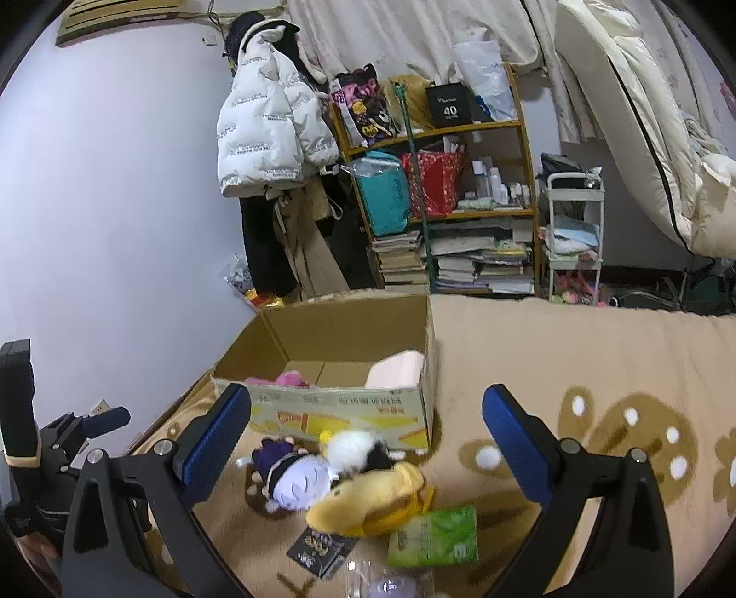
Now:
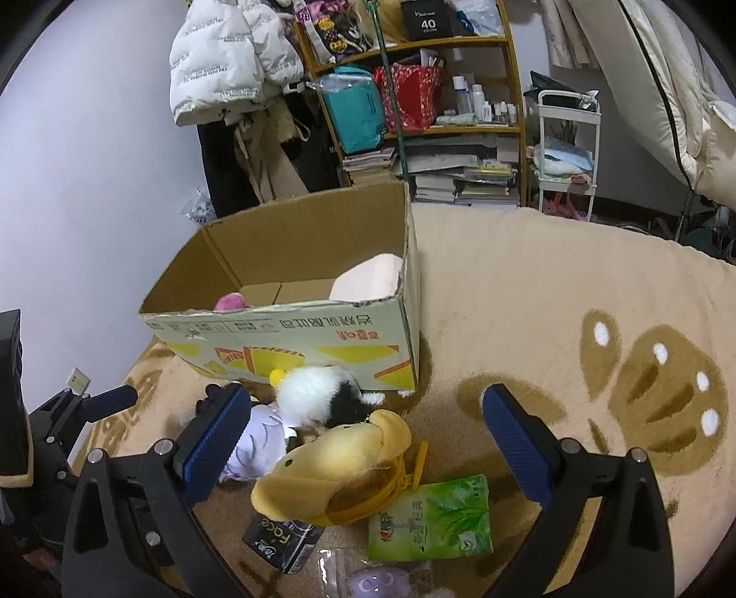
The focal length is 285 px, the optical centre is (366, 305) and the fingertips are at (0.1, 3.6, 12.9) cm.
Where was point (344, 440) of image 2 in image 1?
[376, 478]
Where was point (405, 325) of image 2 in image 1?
[422, 405]
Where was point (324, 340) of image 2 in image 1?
[367, 412]
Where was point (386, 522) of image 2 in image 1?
[402, 538]
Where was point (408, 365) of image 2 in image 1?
[424, 432]
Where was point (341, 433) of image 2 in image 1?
[373, 473]
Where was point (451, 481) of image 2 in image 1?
[449, 510]
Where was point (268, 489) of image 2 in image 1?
[321, 508]
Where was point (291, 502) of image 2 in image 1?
[337, 517]
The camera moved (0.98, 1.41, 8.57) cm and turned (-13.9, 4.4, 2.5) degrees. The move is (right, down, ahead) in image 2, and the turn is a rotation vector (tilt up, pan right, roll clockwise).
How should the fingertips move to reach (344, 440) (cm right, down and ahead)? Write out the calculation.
In image 1: (376, 478)
Lens distortion: too large to triangulate
Depth: about 15.4 cm
Right of the camera: about -1.3 cm
Down from the camera: about 8.0 cm
Offset = (right, down, depth) - fingertips = (-1.3, 8.0, 15.4) - (0.1, 3.6, 12.9) = (-1.4, 4.4, 2.5) cm
Between the fingers? no
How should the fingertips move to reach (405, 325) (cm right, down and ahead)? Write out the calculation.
In image 1: (422, 405)
Lens distortion: small
With the camera's turn undone = (422, 405) rotated by (13.9, -4.4, -2.5) degrees = (400, 330)
Shift in x = 400 - 405 = -5 px, too small to triangulate
Depth: about 15.7 cm
Right of the camera = (x - centre x) * depth / focal length = (405 - 366) * 15.7 / 285 = 2.1 cm
Down from the camera = (y - centre y) * depth / focal length = (325 - 305) * 15.7 / 285 = 1.1 cm
Offset = (right, down, depth) - fingertips = (2.1, 1.1, 15.7) - (0.1, 3.6, 12.9) = (2.0, -2.5, 2.8) cm
Between the fingers? no
